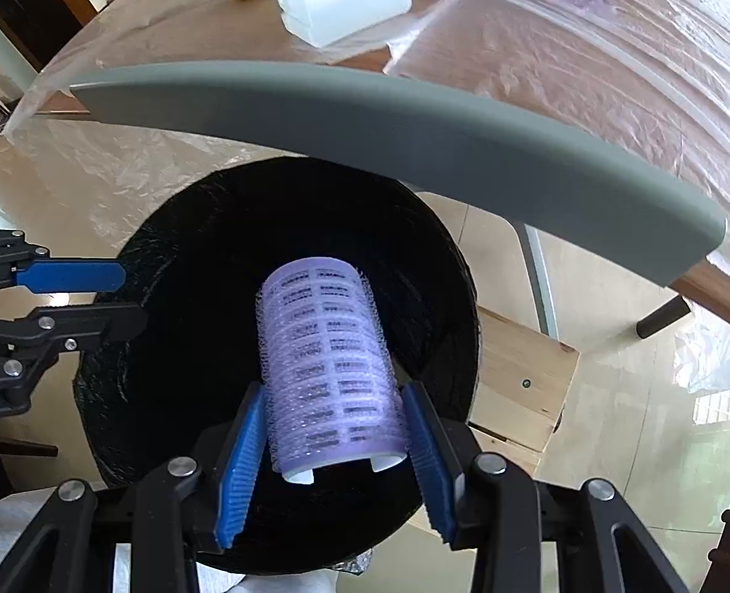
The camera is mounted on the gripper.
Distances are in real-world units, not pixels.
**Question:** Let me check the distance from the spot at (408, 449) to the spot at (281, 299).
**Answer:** Looks like 6.3cm.

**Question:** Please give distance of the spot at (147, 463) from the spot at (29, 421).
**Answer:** roughly 133.8cm

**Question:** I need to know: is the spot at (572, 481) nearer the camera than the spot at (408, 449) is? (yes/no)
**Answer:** no

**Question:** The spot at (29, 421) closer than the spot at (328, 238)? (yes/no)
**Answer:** no

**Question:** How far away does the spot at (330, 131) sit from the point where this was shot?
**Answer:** It's about 11.4cm away.

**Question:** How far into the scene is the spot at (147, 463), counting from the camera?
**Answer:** Roughly 18.7cm from the viewpoint.

